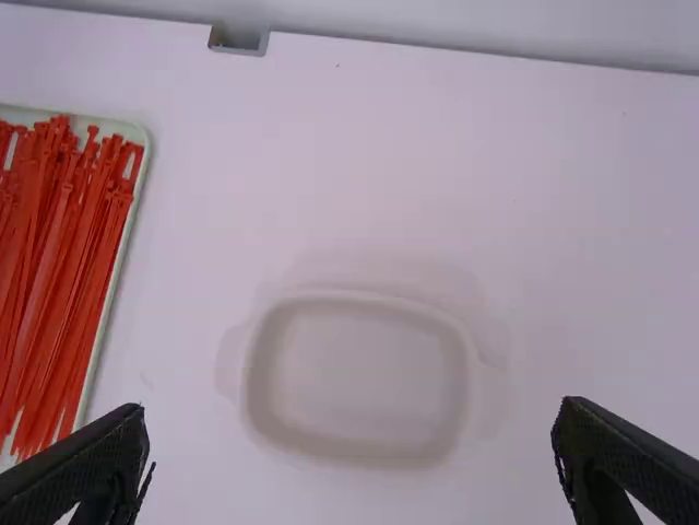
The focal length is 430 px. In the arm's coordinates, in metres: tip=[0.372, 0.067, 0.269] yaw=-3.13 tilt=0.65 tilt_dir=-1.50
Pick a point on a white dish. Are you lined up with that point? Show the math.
White dish: pixel (365, 377)
Spot straight below the gripper: (370, 369)
Error right in the picture: about -0.005 m
Error up in the picture: about -0.007 m
Picture right, in the arm's axes = (cos(yaw), sin(yaw)) = (cos(-3.13), sin(-3.13)) = (-1.000, -0.012)
Picture up, in the arm's axes = (-sin(yaw), cos(yaw)) = (0.012, -1.000)
Move = error right * picture right + error up * picture up = -0.005 * (-1.000, -0.012) + (-0.007) * (0.012, -1.000) = (0.005, 0.007) m
New position = tip + move = (0.372, 0.067) + (0.005, 0.007) = (0.377, 0.074) m
Length of the move = sqrt(0.005^2 + 0.007^2) = 0.009 m
Lined up (within 0.02 m)? 0.009 < 0.02, so yes
